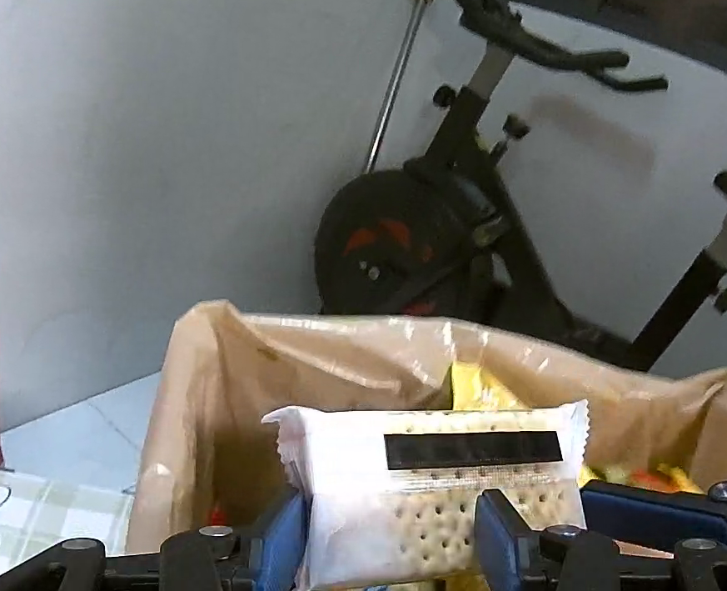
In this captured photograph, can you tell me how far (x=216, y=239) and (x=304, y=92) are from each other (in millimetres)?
383

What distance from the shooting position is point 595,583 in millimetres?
76

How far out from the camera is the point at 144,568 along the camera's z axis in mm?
90

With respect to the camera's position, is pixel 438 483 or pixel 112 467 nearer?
pixel 438 483

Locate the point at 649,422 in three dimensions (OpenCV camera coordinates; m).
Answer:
(0.148, 0.064, 0.295)

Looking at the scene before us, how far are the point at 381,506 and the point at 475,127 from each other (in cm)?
117.2

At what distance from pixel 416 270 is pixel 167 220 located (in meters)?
0.53

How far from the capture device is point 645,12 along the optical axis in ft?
4.17

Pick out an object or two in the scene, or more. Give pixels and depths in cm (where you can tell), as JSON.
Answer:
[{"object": "open cardboard box", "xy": [200, 393]}, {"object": "exercise bike", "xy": [483, 227], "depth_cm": 121.7}, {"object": "cracker packet", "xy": [433, 485], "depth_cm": 14.7}]

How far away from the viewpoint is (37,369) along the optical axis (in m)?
1.09

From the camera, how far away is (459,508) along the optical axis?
146 millimetres

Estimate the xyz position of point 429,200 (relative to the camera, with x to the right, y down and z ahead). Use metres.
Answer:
(0.135, -0.198, 1.284)

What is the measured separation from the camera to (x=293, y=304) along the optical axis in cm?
163.1

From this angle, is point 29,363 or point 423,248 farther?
point 423,248

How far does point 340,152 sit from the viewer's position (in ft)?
5.02

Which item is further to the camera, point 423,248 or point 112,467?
point 423,248

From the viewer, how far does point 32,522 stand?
0.37m

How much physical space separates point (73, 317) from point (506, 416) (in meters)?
1.12
